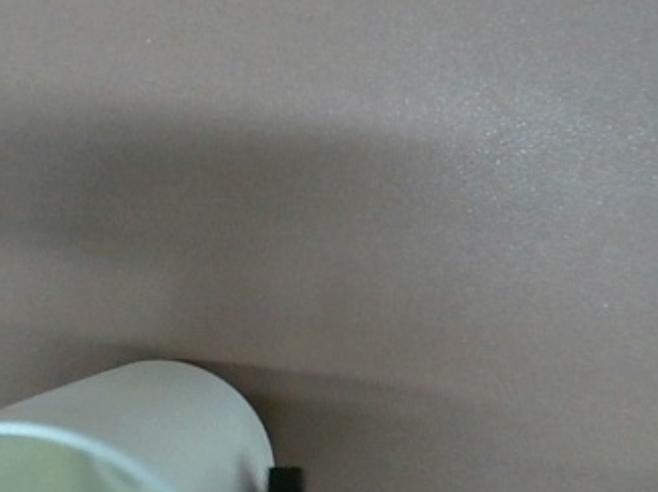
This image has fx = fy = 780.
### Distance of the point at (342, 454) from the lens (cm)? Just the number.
20.0

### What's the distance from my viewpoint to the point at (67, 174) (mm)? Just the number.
195

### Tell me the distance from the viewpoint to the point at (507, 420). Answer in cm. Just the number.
19.7

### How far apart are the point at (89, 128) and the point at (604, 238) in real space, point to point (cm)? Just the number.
13.0

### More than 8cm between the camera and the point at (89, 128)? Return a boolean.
True

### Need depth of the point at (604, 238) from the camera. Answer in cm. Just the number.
19.2

